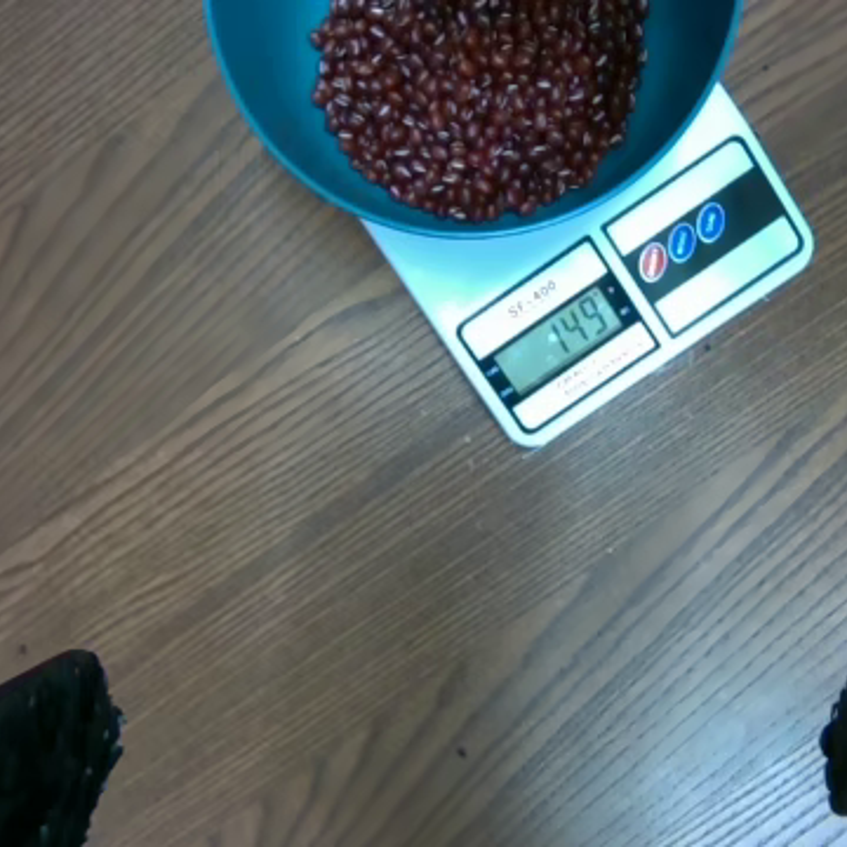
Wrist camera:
**What translation, sideways and vertical only, points the jaws at the blue bowl near (x=274, y=81)?**
Left: 3.0 inches, then up: 2.5 inches.

**how far to the white scale near (x=565, y=307) from the fingertips**
Around 9.6 inches.

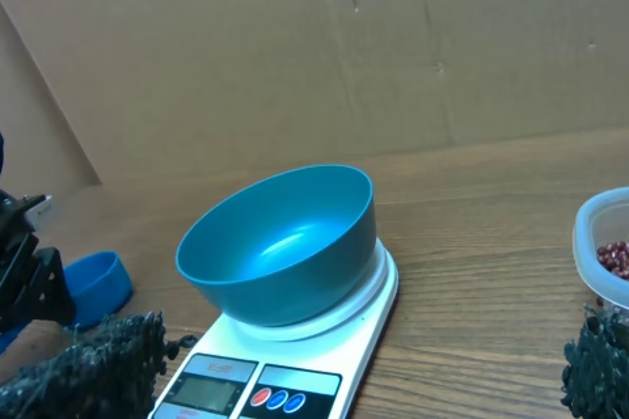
**What translation, sideways and vertical only, points the jaws at the scale near (x=258, y=372)?**
Left: 3.4 inches, then down: 7.5 inches.

**how far to the bowl near (x=275, y=250) from the fingertips**
Around 13.3 inches.

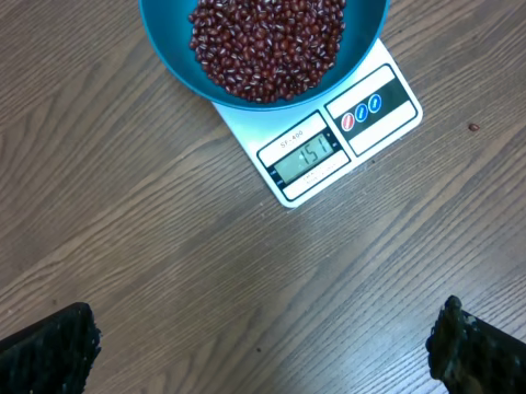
**What translation, sideways and vertical only, points the jaws at the blue bowl near (x=166, y=27)?**
Left: 3.1 inches, then up: 2.8 inches.

**how far to the white scale near (x=307, y=141) from the fingertips**
Around 9.6 inches.

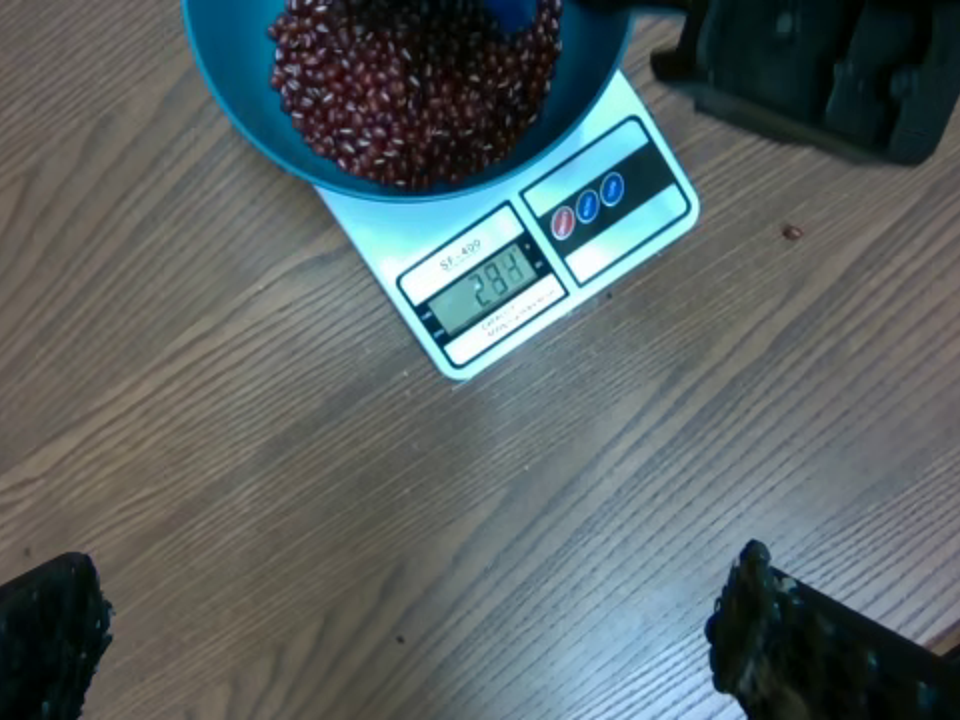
**how far to the white scale near (x=489, y=259) from the fingertips**
Around 9.5 inches.

